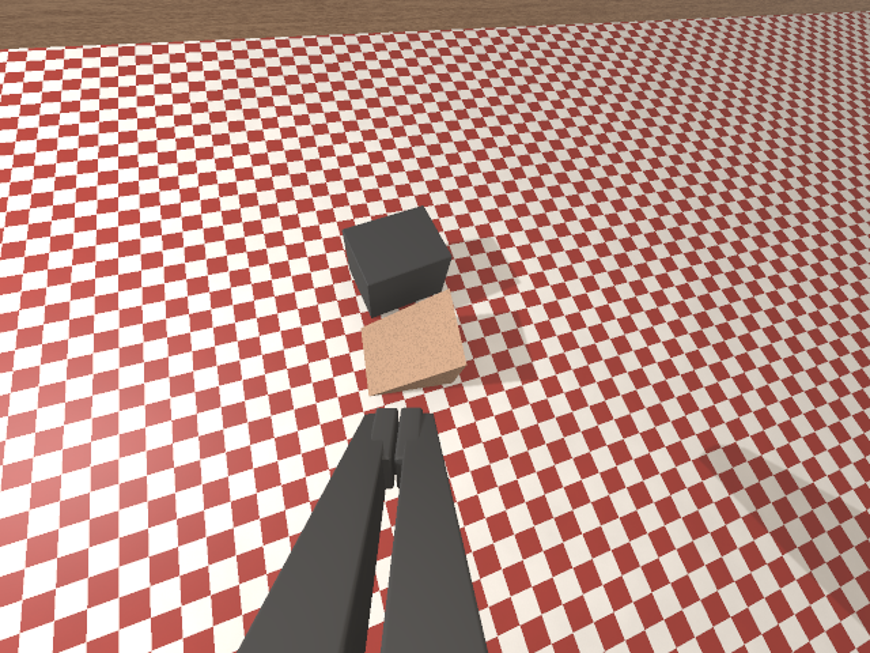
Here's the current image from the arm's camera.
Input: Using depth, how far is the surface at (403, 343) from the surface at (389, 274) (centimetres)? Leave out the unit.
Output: 6
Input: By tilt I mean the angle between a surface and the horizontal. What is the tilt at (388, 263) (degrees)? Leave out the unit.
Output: 0
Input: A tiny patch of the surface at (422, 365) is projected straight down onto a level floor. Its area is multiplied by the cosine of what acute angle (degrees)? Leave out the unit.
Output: 39
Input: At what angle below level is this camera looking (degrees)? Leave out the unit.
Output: 67
